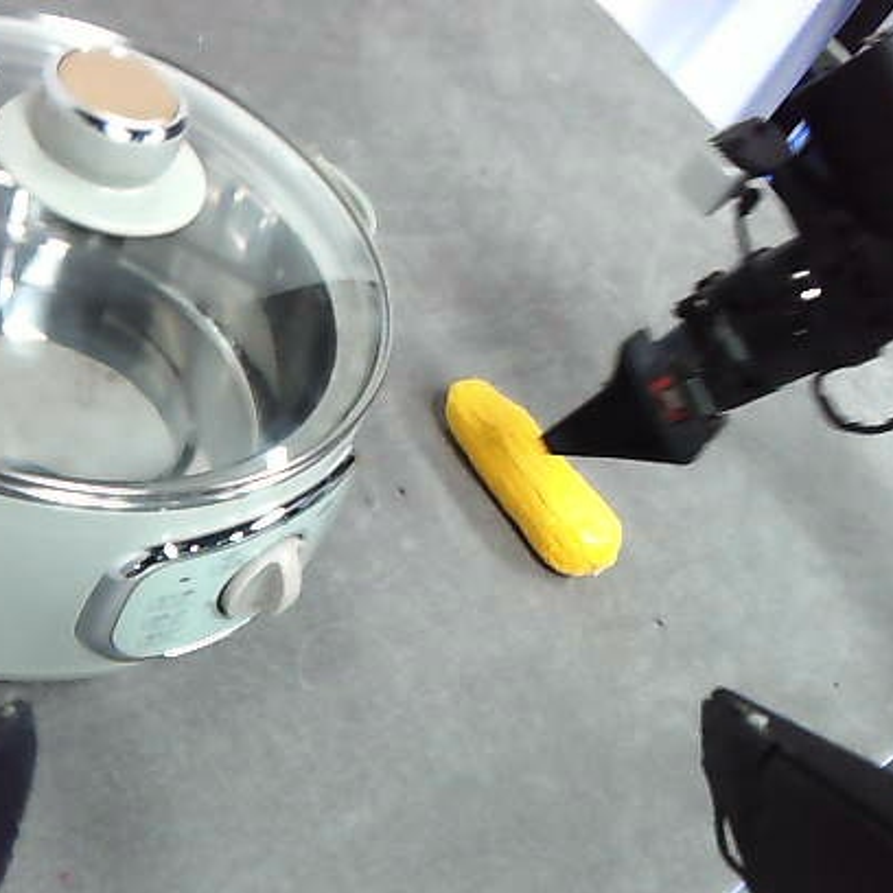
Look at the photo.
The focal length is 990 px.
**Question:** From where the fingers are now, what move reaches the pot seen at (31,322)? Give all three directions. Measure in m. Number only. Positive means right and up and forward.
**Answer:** -0.152, 0.001, 0.337

